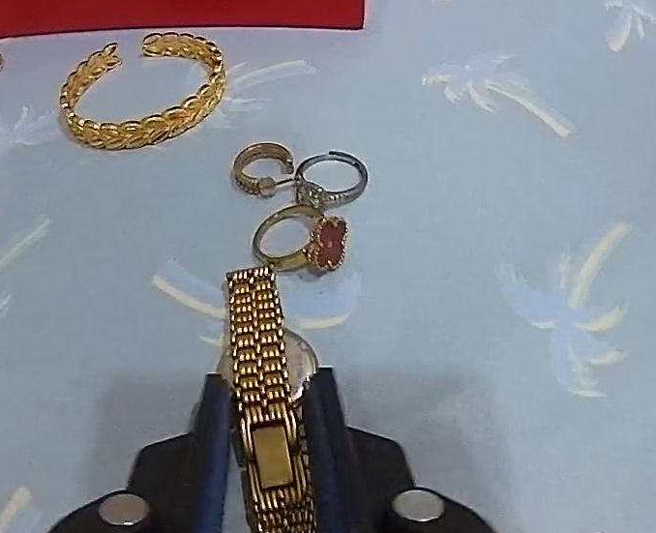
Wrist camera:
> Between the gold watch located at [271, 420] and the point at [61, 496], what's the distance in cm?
5.0
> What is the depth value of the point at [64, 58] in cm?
21.7
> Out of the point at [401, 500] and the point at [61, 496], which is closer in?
point at [401, 500]
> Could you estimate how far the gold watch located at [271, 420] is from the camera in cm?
12.2
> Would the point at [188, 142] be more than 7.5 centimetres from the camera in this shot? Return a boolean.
true
